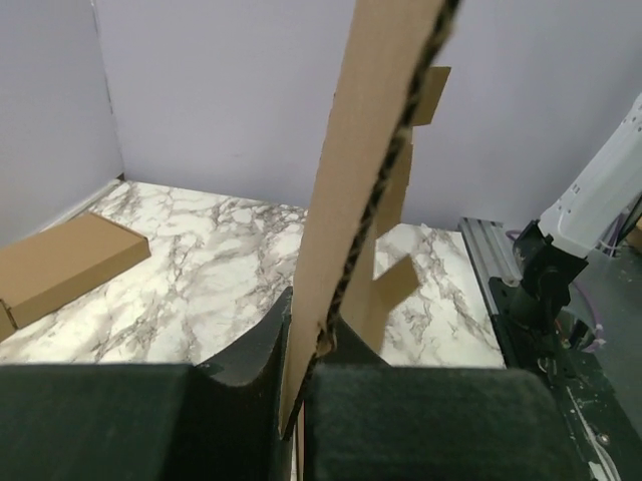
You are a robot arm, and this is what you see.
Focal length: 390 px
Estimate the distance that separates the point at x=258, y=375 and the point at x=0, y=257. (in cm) 62 centimetres
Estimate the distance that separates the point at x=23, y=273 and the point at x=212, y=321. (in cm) 25 centimetres
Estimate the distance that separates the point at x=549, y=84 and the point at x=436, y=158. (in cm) 22 centimetres
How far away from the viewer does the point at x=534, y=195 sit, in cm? 80 centimetres
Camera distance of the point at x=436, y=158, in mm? 773 millimetres
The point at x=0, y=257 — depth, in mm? 524 millimetres
